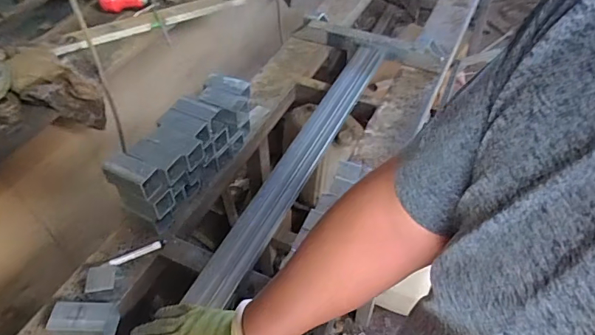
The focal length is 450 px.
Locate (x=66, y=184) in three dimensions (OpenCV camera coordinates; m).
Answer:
(-0.673, 0.048, 1.312)

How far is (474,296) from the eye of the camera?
299mm

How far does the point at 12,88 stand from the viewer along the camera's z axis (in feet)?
3.360

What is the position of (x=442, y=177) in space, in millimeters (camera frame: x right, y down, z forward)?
(115, 8, 359)

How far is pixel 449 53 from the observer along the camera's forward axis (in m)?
1.074

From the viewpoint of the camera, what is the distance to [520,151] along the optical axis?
272mm

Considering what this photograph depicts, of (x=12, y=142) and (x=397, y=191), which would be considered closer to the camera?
(x=397, y=191)

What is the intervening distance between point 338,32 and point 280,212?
22.21 inches

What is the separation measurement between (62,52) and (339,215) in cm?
105.8

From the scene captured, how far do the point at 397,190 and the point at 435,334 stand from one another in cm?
12.4

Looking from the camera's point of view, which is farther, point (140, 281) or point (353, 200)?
point (140, 281)

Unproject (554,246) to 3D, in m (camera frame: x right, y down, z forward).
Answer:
(0.140, 0.043, 0.246)

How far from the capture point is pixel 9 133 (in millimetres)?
1028

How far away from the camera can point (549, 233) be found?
0.819 ft

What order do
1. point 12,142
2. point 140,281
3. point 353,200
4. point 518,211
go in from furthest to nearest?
point 12,142
point 140,281
point 353,200
point 518,211

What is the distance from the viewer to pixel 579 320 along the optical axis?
0.757ft

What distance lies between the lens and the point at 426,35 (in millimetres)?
1082

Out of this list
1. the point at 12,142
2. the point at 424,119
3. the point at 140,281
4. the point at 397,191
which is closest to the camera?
the point at 397,191

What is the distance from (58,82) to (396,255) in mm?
935

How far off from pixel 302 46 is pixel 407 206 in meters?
0.808

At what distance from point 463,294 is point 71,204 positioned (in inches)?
51.21

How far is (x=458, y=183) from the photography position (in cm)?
35.0

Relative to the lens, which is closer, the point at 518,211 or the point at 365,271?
the point at 518,211
